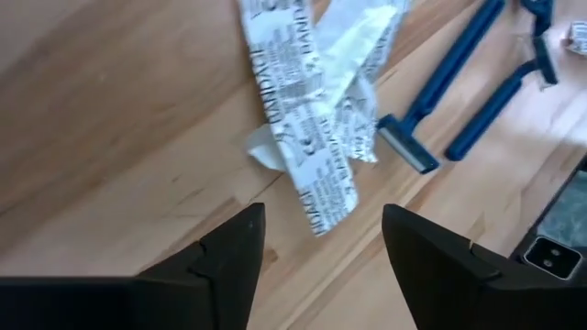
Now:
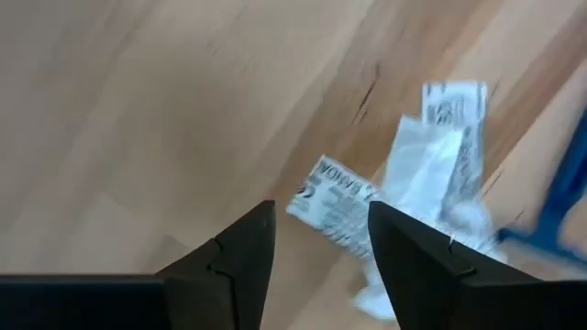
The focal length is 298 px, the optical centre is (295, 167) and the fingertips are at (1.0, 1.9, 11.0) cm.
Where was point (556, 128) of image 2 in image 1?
[433, 54]
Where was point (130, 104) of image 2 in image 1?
out of view
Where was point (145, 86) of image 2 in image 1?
out of view
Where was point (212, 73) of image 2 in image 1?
out of view
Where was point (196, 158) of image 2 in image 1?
out of view
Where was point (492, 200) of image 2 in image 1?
[381, 93]
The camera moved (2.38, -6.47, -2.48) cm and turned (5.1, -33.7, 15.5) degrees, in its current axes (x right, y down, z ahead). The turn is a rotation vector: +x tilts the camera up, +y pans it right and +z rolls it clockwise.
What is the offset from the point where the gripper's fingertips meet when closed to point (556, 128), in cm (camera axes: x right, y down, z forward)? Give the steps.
Match in image 1: (433, 54)
Lens distortion: small
With the camera's turn undone = (433, 54) rotated by (-5.1, 33.7, -15.5) degrees = (686, -59)
Disparity in y = -59 − 128 = -187 px
Pixels from centre = -59 − 167 = -226 px
Depth = (focal length × move down − pixels from centre × move ahead) / disparity = (298 × (-6.47) − (-226) × (-2.48)) / (-187) = (-1928.06 − 560.48) / (-187) = -2488.54 / (-187) = 13.3 cm
Right of the camera ≈ 11.8 cm
Down from the camera ≈ -1.7 cm
From the fingertips = (right, down, depth) − fingertips = (11.8, -1.7, 13.3) − (1.0, 1.9, 11.0) = (10.8, -3.6, 2.3) cm
Between the fingers? no
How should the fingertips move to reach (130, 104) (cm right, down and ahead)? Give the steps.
Match in image 1: out of view, so can't triangulate
Estimated depth ≈ 11.6 cm
Right of the camera = (x − centre x) × depth / focal length = (130 − 295) × 11.6 / 298 = -6.4 cm
Down from the camera = (y − centre y) × depth / focal length = (104 − 167) × 11.6 / 298 = -2.5 cm
From the fingertips = (right, down, depth) − fingertips = (-6.4, -2.5, 11.6) − (1.0, 1.9, 11.0) = (-7.4, -4.4, 0.6) cm
Between the fingers? no
